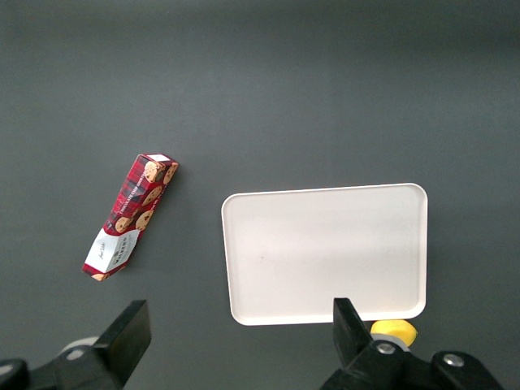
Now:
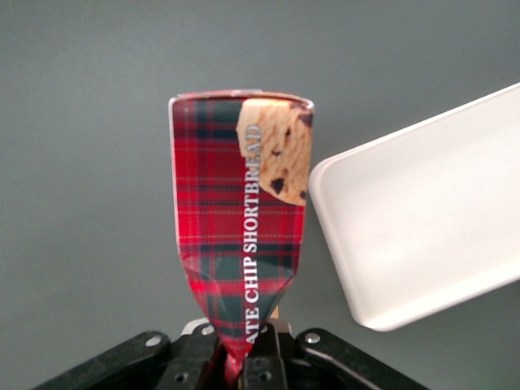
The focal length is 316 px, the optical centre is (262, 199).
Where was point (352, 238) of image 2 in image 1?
[239, 252]
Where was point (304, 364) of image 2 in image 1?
on the gripper
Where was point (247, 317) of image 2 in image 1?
moved
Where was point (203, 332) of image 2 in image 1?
on the gripper
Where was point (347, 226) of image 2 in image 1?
[238, 243]
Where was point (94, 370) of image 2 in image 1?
on the gripper
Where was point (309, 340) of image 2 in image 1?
on the gripper
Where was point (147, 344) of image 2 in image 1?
on the gripper
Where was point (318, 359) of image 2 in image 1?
on the gripper
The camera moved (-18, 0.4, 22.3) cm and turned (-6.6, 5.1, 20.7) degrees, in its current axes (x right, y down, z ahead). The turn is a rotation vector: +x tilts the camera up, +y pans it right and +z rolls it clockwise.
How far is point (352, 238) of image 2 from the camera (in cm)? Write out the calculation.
In image 1: (239, 252)
Lens distortion: small
With the camera's turn undone = (239, 252) rotated by (6.6, -5.1, -20.7) degrees = (225, 226)
Parallax in x = 225 - 352 = -127 px
Pixels from centre = 225 - 262 = -37 px
Depth = (focal length * move right - pixels from centre * move ahead) / parallax = (316 * (-18) - (-37) * 22.3) / (-127) = (-5688 - (-825.1)) / (-127) = -4862.9 / (-127) = 38.3 cm
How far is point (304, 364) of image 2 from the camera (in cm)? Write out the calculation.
In image 1: it moves with the camera, so can't triangulate
Depth ~ 10.4 cm
